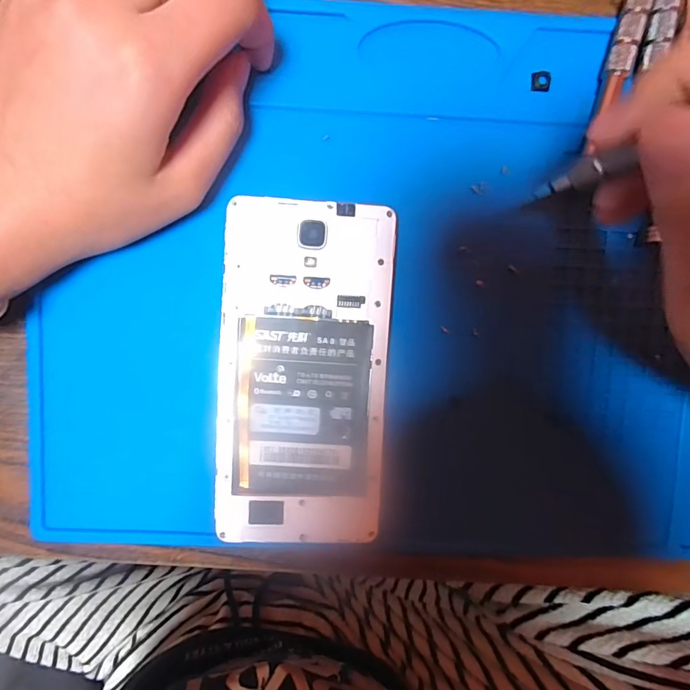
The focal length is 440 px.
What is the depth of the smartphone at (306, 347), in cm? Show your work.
Edge pixels: (313, 200), (293, 543)
Physical size across the view ≈ 14.4 cm
Apparent size = sqrt((313 - 293)^2 + (543 - 200)^2) = 344 px
Distance from the camera = focal length * physical size / apparent size = 440 * 14.4 / 344 = 18.4 cm
